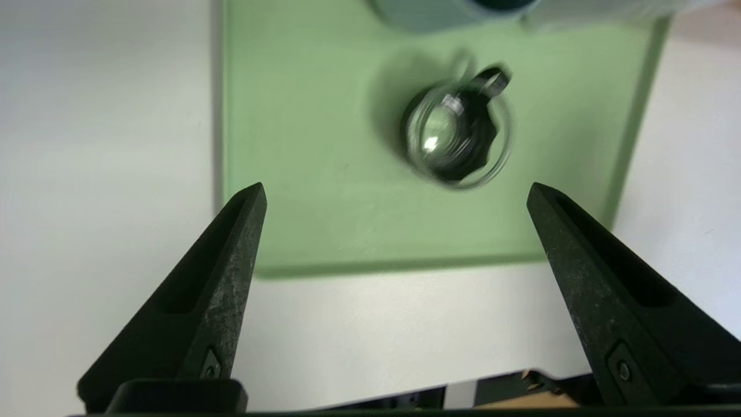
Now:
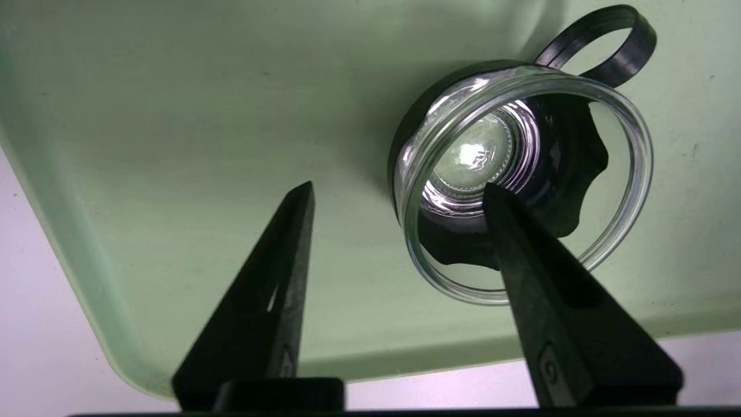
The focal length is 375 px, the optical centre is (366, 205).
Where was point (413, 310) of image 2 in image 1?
[401, 230]
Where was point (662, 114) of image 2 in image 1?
[524, 125]
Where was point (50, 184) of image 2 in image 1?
[218, 124]
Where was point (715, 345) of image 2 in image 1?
hidden
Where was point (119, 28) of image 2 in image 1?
[282, 49]
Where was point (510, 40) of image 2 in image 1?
[454, 80]
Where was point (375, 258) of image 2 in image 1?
[384, 191]
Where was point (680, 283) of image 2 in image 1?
hidden
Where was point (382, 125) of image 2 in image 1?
[394, 113]
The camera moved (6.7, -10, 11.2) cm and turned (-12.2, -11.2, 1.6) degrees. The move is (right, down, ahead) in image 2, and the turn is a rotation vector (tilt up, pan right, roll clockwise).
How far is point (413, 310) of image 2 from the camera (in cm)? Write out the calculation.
In image 1: (401, 230)
Lens distortion: small
Corrected for the turn = (401, 230) rotated by (12.2, 11.2, -1.6) degrees = (478, 147)
Shift in y = 147 - 310 = -163 px
Pixels from centre = 147 - 205 = -58 px
Depth = (focal length * move down - pixels from centre * move ahead) / shift = (375 * (-10) - (-58) * 11.2) / (-163) = (-3750 - (-649.6)) / (-163) = -3100.4 / (-163) = 19.0 cm
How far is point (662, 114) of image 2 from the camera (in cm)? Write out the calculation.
In image 1: (524, 125)
Lens distortion: small
Corrected for the turn = (524, 125) rotated by (12.2, 11.2, -1.6) degrees = (633, 14)
Shift in y = 14 - 114 = -100 px
Pixels from centre = 14 - 205 = -191 px
Depth = (focal length * move down - pixels from centre * move ahead) / shift = (375 * (-10) - (-191) * 11.2) / (-100) = (-3750 - (-2139.2)) / (-100) = -1610.8 / (-100) = 16.1 cm
